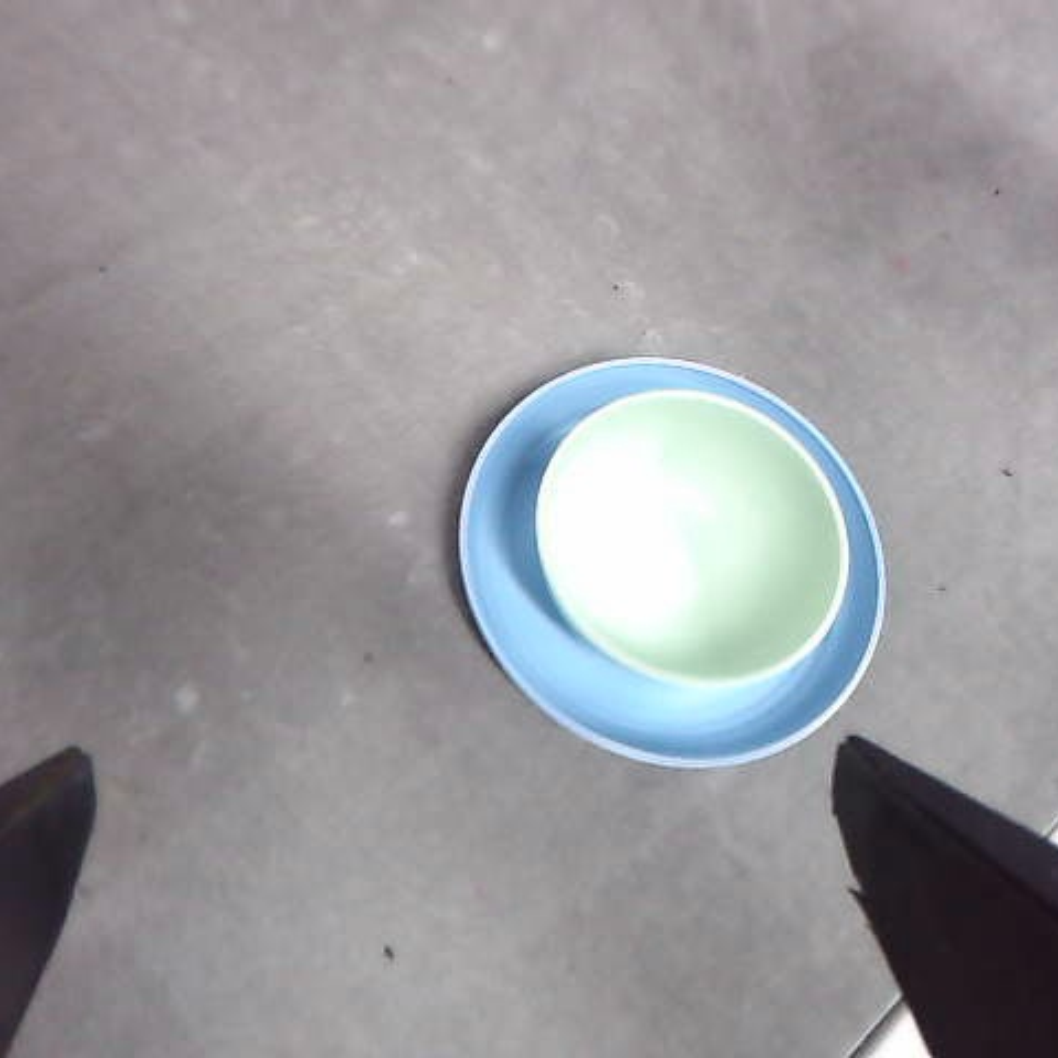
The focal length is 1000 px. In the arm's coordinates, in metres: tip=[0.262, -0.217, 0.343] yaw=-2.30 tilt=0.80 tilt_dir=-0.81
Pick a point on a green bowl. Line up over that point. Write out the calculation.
Green bowl: at (688, 523)
Where the gripper would land: (408, 936)
Gap right in the picture: about 0.134 m
Gap up in the picture: about 0.189 m
Picture right, in the arm's axes = (cos(yaw), sin(yaw)) = (cos(-2.30), sin(-2.30)) = (-0.666, -0.746)
Picture up, in the arm's axes = (-sin(yaw), cos(yaw)) = (0.746, -0.666)
Move = gap right * picture right + gap up * picture up = 0.134 * (-0.666, -0.746) + 0.189 * (0.746, -0.666) = (0.052, -0.226) m
Target = tip + move = (0.262, -0.217) + (0.052, -0.226) = (0.314, -0.443) m
Length of the move = sqrt(0.052^2 + (-0.226)^2) = 0.232 m
Lined up to begin with (within 0.02 m)? 0.232 >= 0.02, so no
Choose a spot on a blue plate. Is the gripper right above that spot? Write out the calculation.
Blue plate: at (679, 726)
Where the gripper would land: (408, 936)
Gap right in the picture: about 0.120 m
Gap up in the picture: about 0.087 m
Picture right, in the arm's axes = (cos(yaw), sin(yaw)) = (cos(-2.30), sin(-2.30)) = (-0.666, -0.746)
Picture up, in the arm's axes = (-sin(yaw), cos(yaw)) = (0.746, -0.666)
Move = gap right * picture right + gap up * picture up = 0.120 * (-0.666, -0.746) + 0.087 * (0.746, -0.666) = (-0.015, -0.147) m
Target = tip + move = (0.262, -0.217) + (-0.015, -0.147) = (0.247, -0.364) m
Length of the move = sqrt((-0.015)^2 + (-0.147)^2) = 0.148 m
Lined up (within 0.02 m)? 0.148 >= 0.02, so no
